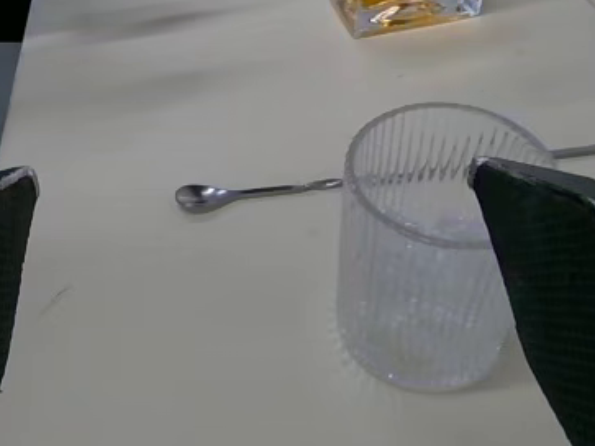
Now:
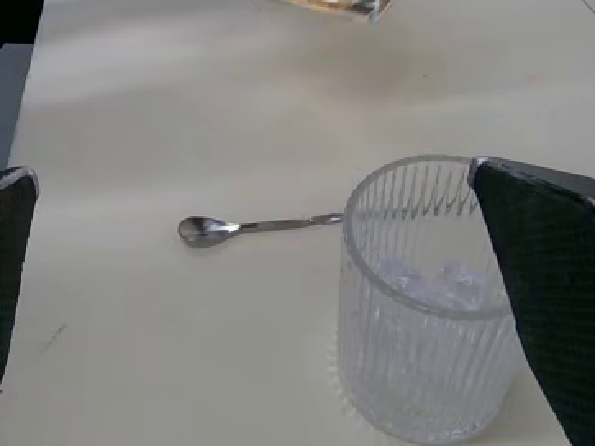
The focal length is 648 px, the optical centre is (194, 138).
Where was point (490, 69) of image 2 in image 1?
[479, 44]
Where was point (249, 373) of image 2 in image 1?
[250, 331]
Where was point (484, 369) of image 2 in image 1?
[484, 308]
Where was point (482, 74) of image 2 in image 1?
[471, 48]
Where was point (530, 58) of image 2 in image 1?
[517, 33]
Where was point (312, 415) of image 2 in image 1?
[313, 370]
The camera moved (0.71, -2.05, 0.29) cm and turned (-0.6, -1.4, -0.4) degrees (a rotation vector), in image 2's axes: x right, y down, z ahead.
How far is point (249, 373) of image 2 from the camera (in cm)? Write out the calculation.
Same point in image 1: (250, 331)
Lens distortion: small
With the camera's turn undone = (250, 331) rotated by (0.6, 1.4, 0.4) degrees = (264, 325)
Parallax in y = 325 - 373 = -48 px
Pixels from centre = 325 - 138 = 187 px
Depth = (focal length · move down - pixels from centre · move ahead) / parallax = (648 · (-2.05) - 187 · 0.29) / (-48) = (-1328.4 - 54.23) / (-48) = -1382.63 / (-48) = 28.8 cm
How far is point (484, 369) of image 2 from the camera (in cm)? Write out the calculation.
Same point in image 1: (484, 308)
Lens distortion: small
With the camera's turn undone = (484, 308) rotated by (0.6, 1.4, 0.4) degrees = (501, 305)
Parallax in y = 305 - 369 = -64 px
Pixels from centre = 305 - 138 = 167 px
Depth = (focal length · move down - pixels from centre · move ahead) / parallax = (648 · (-2.05) - 167 · 0.29) / (-64) = (-1328.4 - 48.43) / (-64) = -1376.83 / (-64) = 21.5 cm
